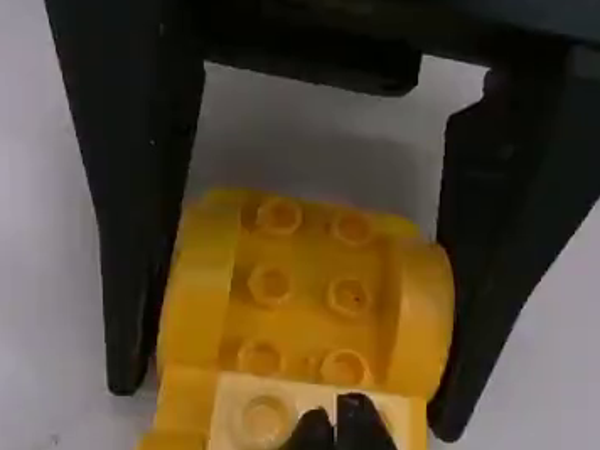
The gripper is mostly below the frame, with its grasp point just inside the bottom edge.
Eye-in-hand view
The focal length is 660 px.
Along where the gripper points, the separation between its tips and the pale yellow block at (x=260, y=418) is 0.3 in.
